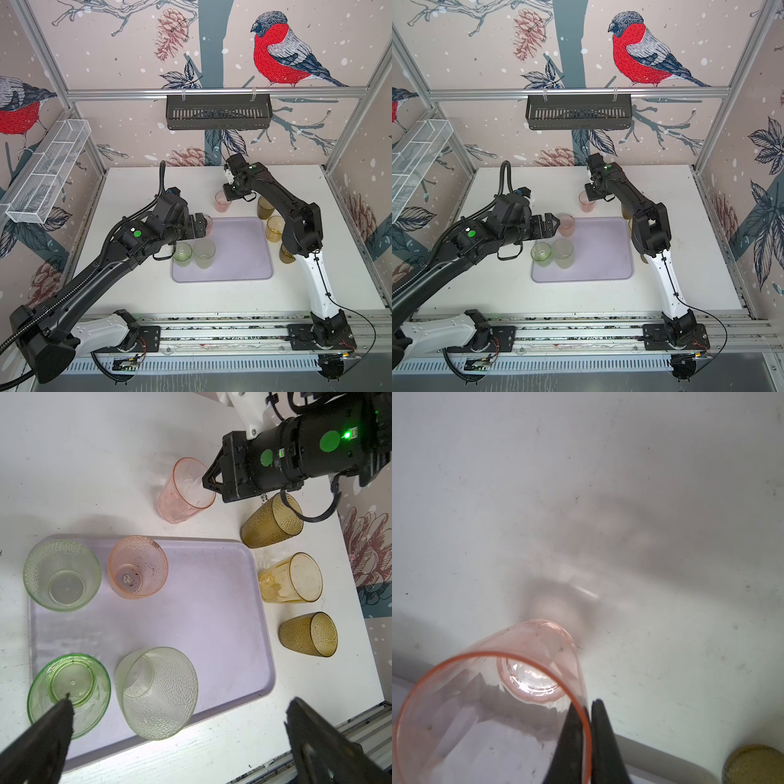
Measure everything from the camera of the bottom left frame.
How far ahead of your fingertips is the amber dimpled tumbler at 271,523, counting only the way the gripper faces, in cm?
31.3 centimeters

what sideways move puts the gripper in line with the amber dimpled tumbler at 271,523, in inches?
6.3 inches right

